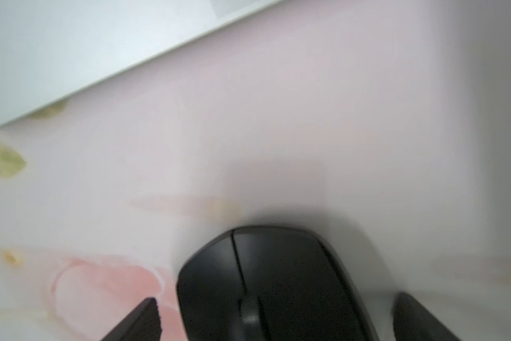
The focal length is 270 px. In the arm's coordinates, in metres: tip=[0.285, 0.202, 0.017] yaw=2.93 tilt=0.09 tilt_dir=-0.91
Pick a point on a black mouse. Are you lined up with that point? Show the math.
Black mouse: at (282, 337)
Where the gripper would land: (276, 311)
Error right in the picture ≈ 0.003 m
Error up in the picture ≈ 0.014 m, ignoring height (the point only appears below the landing spot because of the viewpoint)
Picture right, in the arm's axes = (cos(yaw), sin(yaw)) = (cos(2.93), sin(2.93)) = (-0.978, 0.210)
Picture up, in the arm's axes = (-sin(yaw), cos(yaw)) = (-0.210, -0.978)
Move = error right × picture right + error up × picture up = 0.003 × (-0.978, 0.210) + 0.014 × (-0.210, -0.978) = (-0.006, -0.013) m
Goal = tip + move = (0.285, 0.202) + (-0.006, -0.013) = (0.279, 0.189) m
Length of the move = √((-0.006)² + (-0.013)²) = 0.014 m
Lined up (within 0.02 m)? 0.014 < 0.02, so yes
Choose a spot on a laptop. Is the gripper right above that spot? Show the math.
Laptop: at (31, 11)
Where the gripper would land: (276, 311)
Error right in the picture ≈ -0.061 m
Error up in the picture ≈ 0.089 m
Picture right, in the arm's axes = (cos(yaw), sin(yaw)) = (cos(2.93), sin(2.93)) = (-0.978, 0.210)
Picture up, in the arm's axes = (-sin(yaw), cos(yaw)) = (-0.210, -0.978)
Move = error right × picture right + error up × picture up = -0.061 × (-0.978, 0.210) + 0.089 × (-0.210, -0.978) = (0.041, -0.100) m
Goal = tip + move = (0.285, 0.202) + (0.041, -0.100) = (0.326, 0.102) m
Length of the move = √(0.041² + (-0.100)²) = 0.108 m
Lined up (within 0.02 m)? 0.108 ≥ 0.02, so no
